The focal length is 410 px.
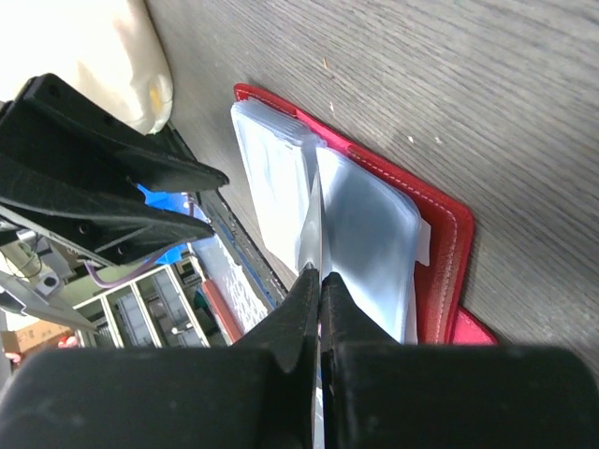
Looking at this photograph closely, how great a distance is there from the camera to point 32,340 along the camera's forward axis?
3958mm

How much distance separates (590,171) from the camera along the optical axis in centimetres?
7.7

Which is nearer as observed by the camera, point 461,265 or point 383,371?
point 383,371

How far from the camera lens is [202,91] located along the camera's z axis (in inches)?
12.59

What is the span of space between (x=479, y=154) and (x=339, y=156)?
60 mm

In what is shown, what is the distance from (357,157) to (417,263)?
4.5 cm

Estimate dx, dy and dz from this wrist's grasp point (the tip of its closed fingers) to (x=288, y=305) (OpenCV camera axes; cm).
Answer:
(-1.0, 0.1, -4.4)

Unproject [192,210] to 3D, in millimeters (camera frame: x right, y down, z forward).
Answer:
(-149, -19, 582)

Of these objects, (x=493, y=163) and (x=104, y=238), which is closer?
(x=493, y=163)

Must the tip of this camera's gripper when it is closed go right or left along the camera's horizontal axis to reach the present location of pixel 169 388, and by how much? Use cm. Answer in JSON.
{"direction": "left", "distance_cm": 1.8}

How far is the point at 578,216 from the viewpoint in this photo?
0.08m

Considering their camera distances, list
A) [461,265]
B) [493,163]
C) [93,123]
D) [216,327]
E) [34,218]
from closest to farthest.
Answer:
[493,163] → [461,265] → [34,218] → [93,123] → [216,327]

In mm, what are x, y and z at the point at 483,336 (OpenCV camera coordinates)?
(60, 37, 128)

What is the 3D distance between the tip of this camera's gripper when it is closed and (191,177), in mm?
159

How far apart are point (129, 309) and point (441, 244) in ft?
14.87

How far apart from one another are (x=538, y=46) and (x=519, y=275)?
5.8 cm

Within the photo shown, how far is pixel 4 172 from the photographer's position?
22.1cm

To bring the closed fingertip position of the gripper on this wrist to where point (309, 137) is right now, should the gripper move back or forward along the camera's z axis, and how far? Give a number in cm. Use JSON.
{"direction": "forward", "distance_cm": 1.8}

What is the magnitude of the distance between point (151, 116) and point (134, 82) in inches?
2.18

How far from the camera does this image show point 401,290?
0.14 m

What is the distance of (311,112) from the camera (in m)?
0.17

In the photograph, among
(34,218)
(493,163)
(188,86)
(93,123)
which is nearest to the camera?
(493,163)

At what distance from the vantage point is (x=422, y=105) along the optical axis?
0.369ft

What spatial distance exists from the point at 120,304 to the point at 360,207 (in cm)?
454.8

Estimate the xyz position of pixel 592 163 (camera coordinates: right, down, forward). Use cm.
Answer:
(5.8, -1.2, 7.6)

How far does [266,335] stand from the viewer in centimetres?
8.5
